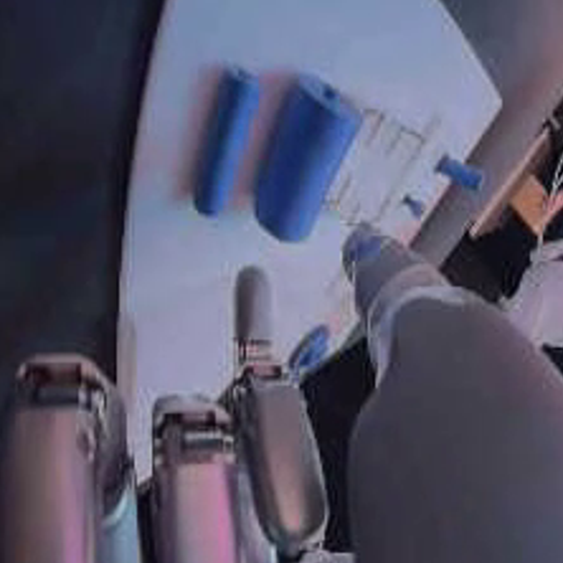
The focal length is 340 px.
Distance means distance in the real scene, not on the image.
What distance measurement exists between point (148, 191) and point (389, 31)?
136 millimetres

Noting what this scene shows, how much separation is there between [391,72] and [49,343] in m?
0.214

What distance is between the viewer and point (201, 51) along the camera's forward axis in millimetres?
114

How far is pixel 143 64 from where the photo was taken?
4.17 inches

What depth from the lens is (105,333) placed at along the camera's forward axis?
0.549 ft

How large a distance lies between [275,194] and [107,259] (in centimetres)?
7.9

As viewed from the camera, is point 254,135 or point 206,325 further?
point 206,325

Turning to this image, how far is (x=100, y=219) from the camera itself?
130 millimetres

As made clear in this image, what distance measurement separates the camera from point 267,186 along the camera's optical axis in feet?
0.537

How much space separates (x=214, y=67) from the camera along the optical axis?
0.398 ft

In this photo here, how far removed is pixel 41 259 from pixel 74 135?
42mm

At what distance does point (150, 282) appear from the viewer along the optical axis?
167 mm

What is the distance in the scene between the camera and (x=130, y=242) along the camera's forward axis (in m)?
0.143

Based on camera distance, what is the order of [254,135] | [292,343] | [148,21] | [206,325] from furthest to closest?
[292,343], [206,325], [254,135], [148,21]

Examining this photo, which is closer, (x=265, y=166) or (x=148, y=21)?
(x=148, y=21)

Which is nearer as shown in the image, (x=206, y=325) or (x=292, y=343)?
(x=206, y=325)

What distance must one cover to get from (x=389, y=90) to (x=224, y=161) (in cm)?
12.3

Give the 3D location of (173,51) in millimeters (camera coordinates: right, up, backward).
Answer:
(-37, 63, -108)

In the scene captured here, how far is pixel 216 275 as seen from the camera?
20.2 cm

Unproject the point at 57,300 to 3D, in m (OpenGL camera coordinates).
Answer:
(-0.098, -0.003, -0.134)

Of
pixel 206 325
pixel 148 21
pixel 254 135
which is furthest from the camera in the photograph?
pixel 206 325

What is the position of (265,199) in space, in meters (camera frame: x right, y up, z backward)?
(-0.008, 0.032, -0.166)

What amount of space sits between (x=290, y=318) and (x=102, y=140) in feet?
0.750
